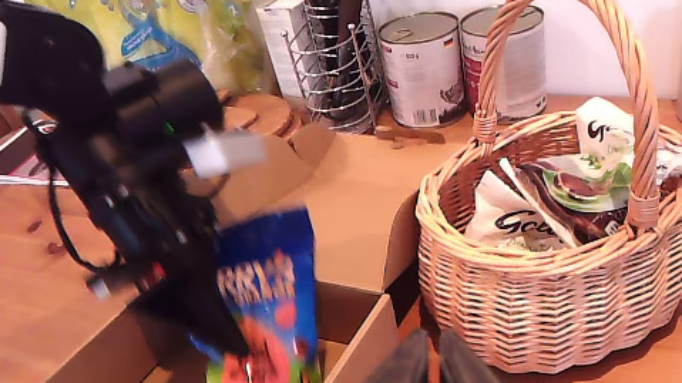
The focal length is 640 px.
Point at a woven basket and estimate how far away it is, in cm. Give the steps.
Pixel: (550, 311)
Opposite edges: (497, 367), (640, 45)
Apparent size = sqrt((640 - 497)^2 + (367 - 45)^2) = 352 px
Real size ≈ 24.1 cm
Distance from the camera = focal length * real size / apparent size = 640 * 24.1 / 352 = 43.8 cm
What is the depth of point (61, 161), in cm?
40.5
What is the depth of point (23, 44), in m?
0.37
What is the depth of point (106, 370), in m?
0.50
